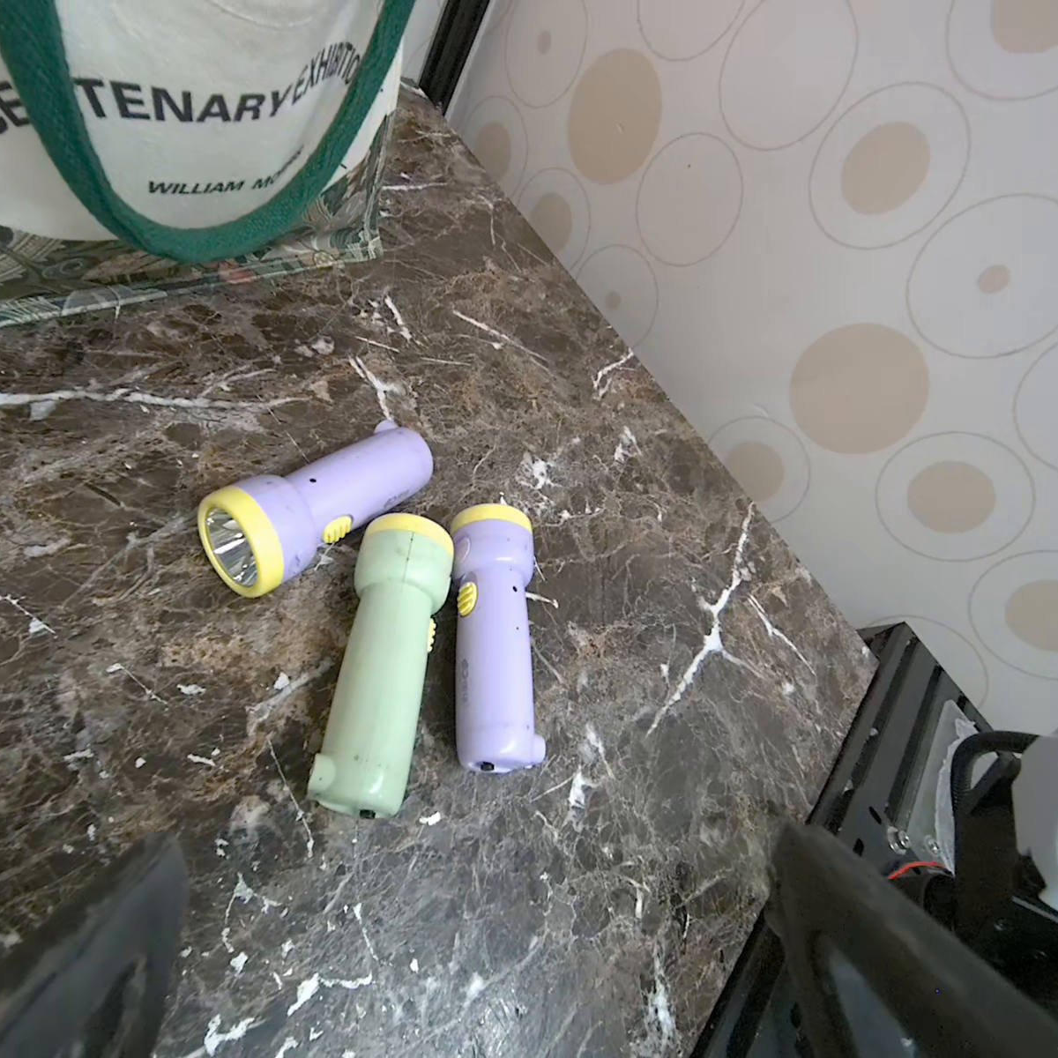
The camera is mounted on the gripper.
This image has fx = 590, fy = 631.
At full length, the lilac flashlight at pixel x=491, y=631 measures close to 12.2 cm.
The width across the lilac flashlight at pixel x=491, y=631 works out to 3.5 cm.
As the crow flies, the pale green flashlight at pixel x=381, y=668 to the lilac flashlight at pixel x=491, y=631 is 5.9 cm.
